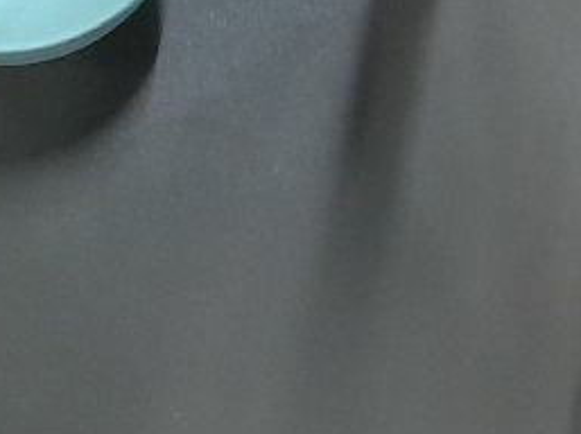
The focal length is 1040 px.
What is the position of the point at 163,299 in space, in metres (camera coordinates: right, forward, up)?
(-0.047, 0.386, -0.031)

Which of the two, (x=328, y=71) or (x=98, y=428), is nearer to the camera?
(x=98, y=428)

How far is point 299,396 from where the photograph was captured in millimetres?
385

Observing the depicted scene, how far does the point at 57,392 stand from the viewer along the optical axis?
0.372m

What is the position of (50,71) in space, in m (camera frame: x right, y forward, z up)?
(-0.092, 0.400, 0.056)

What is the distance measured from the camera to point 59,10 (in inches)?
15.61

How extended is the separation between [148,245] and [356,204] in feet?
0.265

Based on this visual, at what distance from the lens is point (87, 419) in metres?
0.371

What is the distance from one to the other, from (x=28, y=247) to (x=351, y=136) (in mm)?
131

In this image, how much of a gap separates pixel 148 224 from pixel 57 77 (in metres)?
0.067

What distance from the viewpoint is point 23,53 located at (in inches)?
13.67

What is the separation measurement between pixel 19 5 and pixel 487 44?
0.182 m

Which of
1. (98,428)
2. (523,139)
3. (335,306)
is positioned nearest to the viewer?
(98,428)

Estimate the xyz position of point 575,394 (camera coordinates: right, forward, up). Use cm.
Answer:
(10.5, 40.2, -6.7)

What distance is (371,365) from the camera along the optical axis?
39.2cm

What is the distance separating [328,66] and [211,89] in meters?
0.047

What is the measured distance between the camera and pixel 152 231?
0.391 metres

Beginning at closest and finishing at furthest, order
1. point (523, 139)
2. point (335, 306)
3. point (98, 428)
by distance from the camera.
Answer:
point (98, 428) < point (335, 306) < point (523, 139)

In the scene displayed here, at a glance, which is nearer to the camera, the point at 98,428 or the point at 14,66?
the point at 98,428

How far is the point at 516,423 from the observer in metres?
0.396

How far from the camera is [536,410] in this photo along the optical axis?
1.306 feet

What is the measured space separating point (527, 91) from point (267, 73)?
0.101 meters
